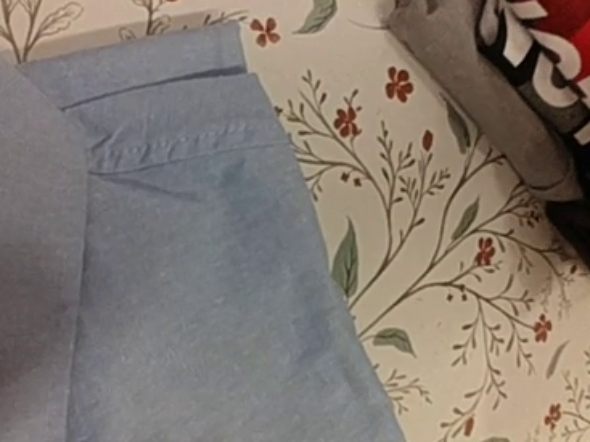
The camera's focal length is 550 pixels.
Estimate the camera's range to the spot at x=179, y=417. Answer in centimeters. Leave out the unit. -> 15.4
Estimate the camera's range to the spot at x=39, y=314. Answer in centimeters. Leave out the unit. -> 12.6
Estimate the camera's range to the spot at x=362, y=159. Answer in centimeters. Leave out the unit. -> 22.5
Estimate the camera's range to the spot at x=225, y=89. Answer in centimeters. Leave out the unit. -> 16.8
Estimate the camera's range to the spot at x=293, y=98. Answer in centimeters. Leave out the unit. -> 20.8
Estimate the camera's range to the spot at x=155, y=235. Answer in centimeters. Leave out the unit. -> 15.5
